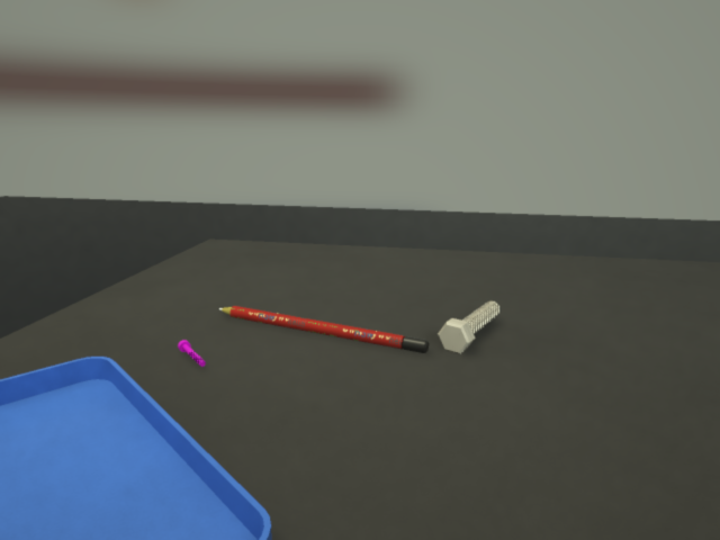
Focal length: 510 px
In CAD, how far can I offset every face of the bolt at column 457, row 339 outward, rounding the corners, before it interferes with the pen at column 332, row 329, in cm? 0.7
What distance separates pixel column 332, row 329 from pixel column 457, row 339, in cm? 6.8
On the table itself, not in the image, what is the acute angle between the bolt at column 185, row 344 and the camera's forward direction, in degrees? 38
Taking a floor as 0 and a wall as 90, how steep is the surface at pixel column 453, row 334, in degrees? 90
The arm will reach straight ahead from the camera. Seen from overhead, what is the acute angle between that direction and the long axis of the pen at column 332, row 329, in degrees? 66
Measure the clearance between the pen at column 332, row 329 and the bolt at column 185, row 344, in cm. 4.4
